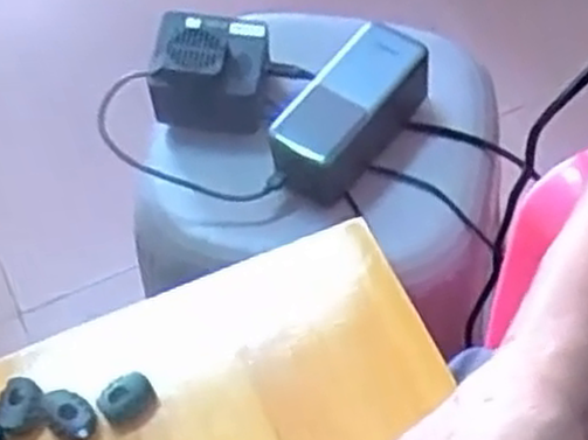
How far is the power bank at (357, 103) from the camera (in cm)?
66.6
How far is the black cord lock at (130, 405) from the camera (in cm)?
36.5
